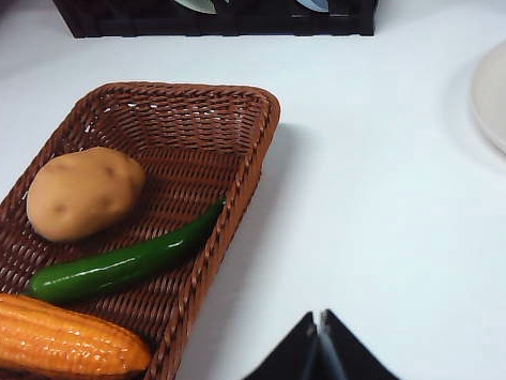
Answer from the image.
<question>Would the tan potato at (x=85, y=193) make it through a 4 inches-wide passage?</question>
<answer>Yes.</answer>
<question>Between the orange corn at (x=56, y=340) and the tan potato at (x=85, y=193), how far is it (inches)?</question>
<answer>4.4</answer>
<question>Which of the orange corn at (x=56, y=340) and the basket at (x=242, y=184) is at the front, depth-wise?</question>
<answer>orange corn</answer>
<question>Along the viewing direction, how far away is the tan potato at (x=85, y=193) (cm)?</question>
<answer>35.2</answer>
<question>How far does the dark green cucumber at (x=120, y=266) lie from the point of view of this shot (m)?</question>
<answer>0.342</answer>
